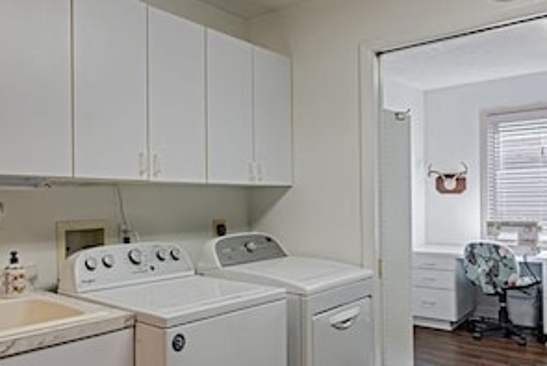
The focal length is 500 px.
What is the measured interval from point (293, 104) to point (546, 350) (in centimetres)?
312

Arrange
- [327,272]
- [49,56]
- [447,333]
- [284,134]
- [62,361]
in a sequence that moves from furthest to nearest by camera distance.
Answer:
[447,333]
[284,134]
[327,272]
[49,56]
[62,361]

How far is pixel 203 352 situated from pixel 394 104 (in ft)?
14.0

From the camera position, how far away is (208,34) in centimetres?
249

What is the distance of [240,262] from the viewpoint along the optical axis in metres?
2.65

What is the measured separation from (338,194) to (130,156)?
1340mm

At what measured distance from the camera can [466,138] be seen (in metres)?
5.71

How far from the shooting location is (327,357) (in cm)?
230

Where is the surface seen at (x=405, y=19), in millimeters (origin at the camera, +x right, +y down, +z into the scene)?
(635, -825, 2782)

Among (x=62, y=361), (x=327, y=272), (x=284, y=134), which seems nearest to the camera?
(x=62, y=361)

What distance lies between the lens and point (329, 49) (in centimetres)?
302

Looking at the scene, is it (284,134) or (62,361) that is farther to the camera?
(284,134)

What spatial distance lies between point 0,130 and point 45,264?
2.37 feet

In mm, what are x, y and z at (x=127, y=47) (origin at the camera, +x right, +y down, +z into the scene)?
(-619, -560, 2030)

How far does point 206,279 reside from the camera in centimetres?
234

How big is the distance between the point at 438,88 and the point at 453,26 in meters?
3.30

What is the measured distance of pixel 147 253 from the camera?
2261mm

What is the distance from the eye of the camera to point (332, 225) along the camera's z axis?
9.73 ft

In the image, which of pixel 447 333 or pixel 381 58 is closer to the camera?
pixel 381 58

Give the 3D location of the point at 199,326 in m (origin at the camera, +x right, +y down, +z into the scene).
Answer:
(-0.26, 0.49, 1.67)

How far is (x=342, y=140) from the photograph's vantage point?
2951mm

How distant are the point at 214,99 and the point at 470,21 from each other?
1.25 m

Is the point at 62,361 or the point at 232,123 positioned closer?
the point at 62,361
